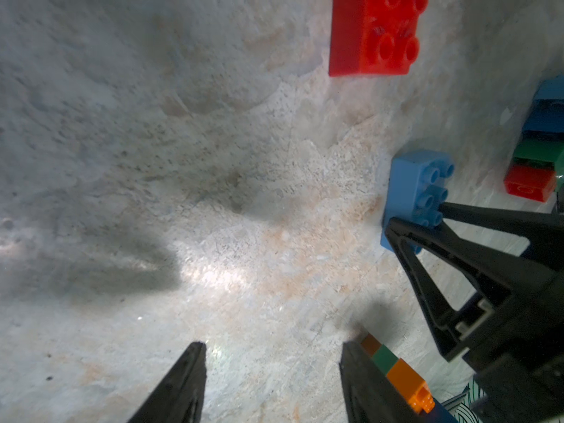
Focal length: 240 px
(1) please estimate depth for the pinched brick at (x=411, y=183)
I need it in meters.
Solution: Approx. 0.150 meters
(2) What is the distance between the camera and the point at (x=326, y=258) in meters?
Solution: Approx. 0.158 meters
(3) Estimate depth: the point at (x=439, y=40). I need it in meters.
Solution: Approx. 0.144 meters
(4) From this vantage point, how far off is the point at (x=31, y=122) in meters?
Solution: Approx. 0.067 meters
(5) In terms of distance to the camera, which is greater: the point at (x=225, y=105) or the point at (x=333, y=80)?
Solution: The point at (x=333, y=80)
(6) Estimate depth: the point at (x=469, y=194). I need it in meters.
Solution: Approx. 0.233 meters
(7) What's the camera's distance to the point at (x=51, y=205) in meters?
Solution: Approx. 0.075 meters
